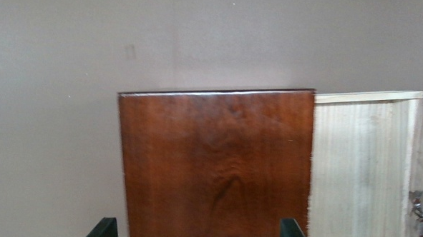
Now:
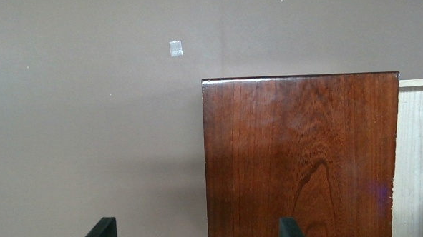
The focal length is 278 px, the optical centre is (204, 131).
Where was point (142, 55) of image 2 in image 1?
[97, 58]
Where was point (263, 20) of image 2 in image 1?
[215, 24]
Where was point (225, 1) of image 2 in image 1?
[177, 4]
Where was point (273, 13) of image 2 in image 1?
[225, 17]
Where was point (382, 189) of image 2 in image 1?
[298, 208]
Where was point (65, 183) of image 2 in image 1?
[30, 178]
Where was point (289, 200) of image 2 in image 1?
[205, 214]
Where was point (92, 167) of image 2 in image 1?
[54, 164]
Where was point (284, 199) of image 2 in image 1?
[200, 212]
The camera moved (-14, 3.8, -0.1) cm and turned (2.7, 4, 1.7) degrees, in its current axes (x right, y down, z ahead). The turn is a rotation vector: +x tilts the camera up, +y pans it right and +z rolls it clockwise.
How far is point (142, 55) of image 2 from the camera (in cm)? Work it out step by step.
Same point in image 1: (97, 58)
Lens distortion: small
With the camera's turn undone = (97, 58) rotated by (-2.7, -4, -1.7) degrees = (73, 73)
Parallax in x = 73 − 142 = -69 px
Pixels from centre = 73 − 204 = -131 px
Depth = (focal length × move right − pixels from centre × move ahead) / parallax = (278 × (-14) − (-131) × (-0.1)) / (-69) = (-3892 − 13.1) / (-69) = -3905.1 / (-69) = 56.6 cm
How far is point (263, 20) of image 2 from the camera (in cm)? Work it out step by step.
Same point in image 1: (215, 24)
Lens distortion: small
With the camera's turn undone = (215, 24) rotated by (-2.7, -4, -1.7) degrees = (193, 39)
Parallax in x = 193 − 263 = -70 px
Pixels from centre = 193 − 204 = -11 px
Depth = (focal length × move right − pixels from centre × move ahead) / parallax = (278 × (-14) − (-11) × (-0.1)) / (-70) = (-3892 − 1.1) / (-70) = -3893.1 / (-70) = 55.6 cm
